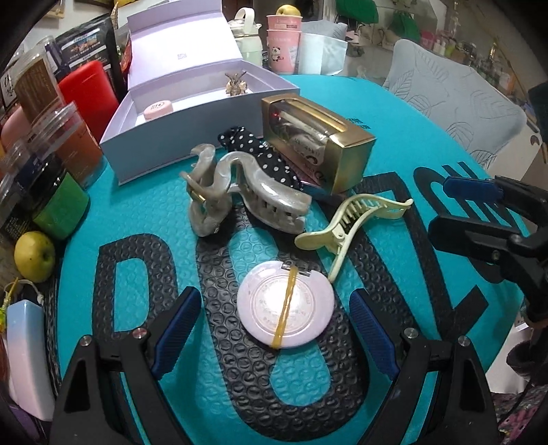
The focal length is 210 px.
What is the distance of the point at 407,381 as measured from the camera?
44 millimetres

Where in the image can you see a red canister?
(86, 88)

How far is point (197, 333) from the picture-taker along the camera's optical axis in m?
0.110

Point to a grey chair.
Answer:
[455,92]

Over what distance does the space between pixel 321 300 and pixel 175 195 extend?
149 mm

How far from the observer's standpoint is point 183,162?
0.662ft

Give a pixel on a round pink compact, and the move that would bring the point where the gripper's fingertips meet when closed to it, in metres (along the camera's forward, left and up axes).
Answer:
[261, 306], offset (-0.020, 0.006, -0.006)

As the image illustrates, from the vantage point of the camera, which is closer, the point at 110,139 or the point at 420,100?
the point at 110,139

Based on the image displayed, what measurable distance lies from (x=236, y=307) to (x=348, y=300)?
7.1cm

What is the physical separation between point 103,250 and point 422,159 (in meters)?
0.381

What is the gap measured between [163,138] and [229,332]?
185mm

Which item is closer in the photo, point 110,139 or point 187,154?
point 110,139

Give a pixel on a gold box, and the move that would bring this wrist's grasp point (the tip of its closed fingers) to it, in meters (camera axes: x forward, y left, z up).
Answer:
(315,151), offset (0.005, -0.030, 0.090)

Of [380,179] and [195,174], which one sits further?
[380,179]

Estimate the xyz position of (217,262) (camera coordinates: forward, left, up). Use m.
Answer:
(0.139, 0.038, -0.021)

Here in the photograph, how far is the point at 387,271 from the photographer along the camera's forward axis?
134 millimetres

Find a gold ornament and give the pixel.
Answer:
[236,81]

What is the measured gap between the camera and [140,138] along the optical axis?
0.528 feet

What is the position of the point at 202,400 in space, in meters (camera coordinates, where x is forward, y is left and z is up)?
(0.086, 0.040, -0.096)

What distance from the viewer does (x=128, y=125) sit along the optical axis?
0.231 metres

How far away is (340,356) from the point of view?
10.3 centimetres

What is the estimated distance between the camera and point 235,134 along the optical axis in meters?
0.165

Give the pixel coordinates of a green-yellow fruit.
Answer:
(34,254)
